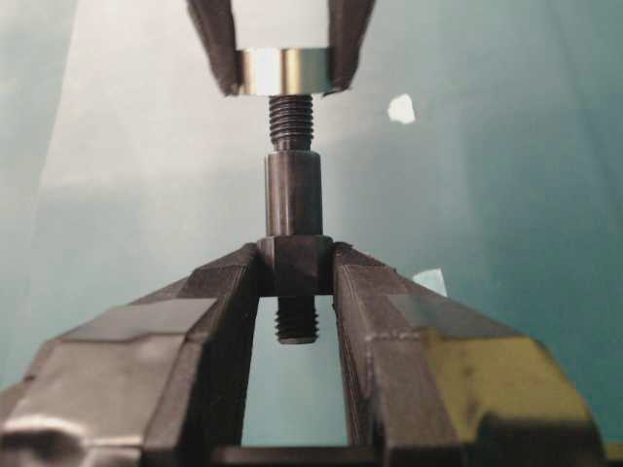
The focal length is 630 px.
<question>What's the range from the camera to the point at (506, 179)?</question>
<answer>Depth: 0.262 meters.</answer>
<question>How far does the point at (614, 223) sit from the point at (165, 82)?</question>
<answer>approx 0.222 meters</answer>
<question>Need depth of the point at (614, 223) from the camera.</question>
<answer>Roughly 0.243 meters from the viewpoint.</answer>
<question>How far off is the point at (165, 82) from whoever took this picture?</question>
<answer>I'd say 0.327 meters.</answer>
